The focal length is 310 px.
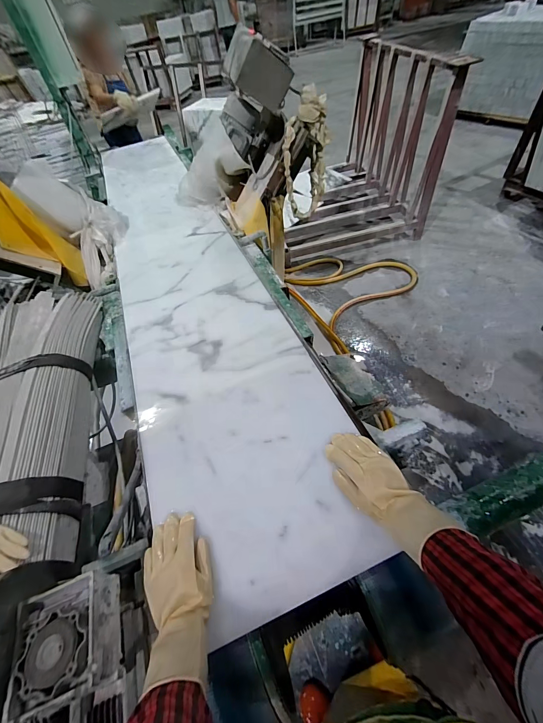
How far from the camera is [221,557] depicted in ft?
1.78

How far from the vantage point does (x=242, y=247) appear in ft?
4.07

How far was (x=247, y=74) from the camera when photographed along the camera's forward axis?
1016mm

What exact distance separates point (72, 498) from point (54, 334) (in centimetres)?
52.7

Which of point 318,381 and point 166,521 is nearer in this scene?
point 166,521

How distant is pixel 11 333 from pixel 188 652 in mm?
1079

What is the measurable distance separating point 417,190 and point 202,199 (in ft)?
4.97

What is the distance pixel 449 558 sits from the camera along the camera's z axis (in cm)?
36.2

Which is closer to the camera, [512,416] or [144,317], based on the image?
[144,317]

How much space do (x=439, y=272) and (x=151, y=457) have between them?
2131mm

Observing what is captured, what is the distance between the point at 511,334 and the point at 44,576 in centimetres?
213.6

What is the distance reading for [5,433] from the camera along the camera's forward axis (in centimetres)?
80.0

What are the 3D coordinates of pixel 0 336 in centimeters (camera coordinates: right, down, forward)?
(-88.7, -8.3, 99.8)

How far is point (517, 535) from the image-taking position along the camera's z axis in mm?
1132

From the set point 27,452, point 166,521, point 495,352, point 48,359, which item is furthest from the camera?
point 495,352

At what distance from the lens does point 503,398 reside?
1.47m

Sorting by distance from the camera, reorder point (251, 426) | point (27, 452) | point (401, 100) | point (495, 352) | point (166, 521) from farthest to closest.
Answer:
point (401, 100)
point (495, 352)
point (27, 452)
point (251, 426)
point (166, 521)

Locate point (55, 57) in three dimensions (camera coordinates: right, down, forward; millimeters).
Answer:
(-1158, -1633, 1640)

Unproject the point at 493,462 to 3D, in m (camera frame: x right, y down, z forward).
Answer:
(0.945, 0.428, 1.298)

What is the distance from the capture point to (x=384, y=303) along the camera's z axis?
1.91 metres

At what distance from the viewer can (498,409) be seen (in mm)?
1433

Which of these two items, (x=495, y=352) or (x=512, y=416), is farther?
(x=495, y=352)

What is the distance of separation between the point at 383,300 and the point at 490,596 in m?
1.82
